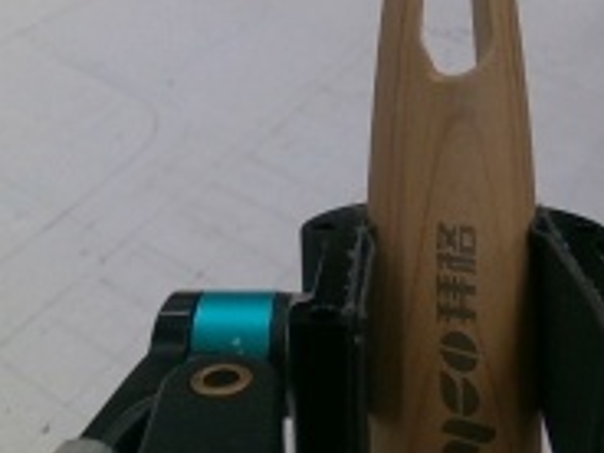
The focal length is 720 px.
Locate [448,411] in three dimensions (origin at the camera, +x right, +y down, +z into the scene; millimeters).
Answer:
(16, 21, 78)

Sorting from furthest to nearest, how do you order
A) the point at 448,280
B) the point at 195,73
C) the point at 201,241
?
the point at 195,73 → the point at 201,241 → the point at 448,280

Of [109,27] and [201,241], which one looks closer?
[201,241]

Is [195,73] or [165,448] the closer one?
[165,448]

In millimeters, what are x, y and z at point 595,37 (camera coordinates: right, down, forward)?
(159, -102, 371)

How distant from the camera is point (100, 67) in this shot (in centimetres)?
32.7

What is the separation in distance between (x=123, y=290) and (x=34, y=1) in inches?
7.57

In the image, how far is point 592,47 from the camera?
1.193 feet

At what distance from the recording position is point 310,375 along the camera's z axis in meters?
0.068

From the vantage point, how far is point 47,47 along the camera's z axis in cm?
33.5

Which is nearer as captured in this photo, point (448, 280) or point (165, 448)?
point (165, 448)

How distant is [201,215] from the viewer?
26.6cm

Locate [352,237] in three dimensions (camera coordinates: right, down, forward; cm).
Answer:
(0.6, 0.1, 8.3)

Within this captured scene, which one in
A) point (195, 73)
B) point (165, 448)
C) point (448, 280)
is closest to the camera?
point (165, 448)

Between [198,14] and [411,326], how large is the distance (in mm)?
312

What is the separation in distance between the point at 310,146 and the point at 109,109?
85 mm

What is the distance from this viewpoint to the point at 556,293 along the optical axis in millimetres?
76

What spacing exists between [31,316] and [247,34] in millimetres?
180

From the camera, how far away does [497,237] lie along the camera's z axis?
8.0 centimetres

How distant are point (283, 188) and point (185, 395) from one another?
0.215m

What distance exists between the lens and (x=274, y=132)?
0.300 m

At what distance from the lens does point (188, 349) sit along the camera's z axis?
0.076 m

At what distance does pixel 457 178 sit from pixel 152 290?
0.174 metres
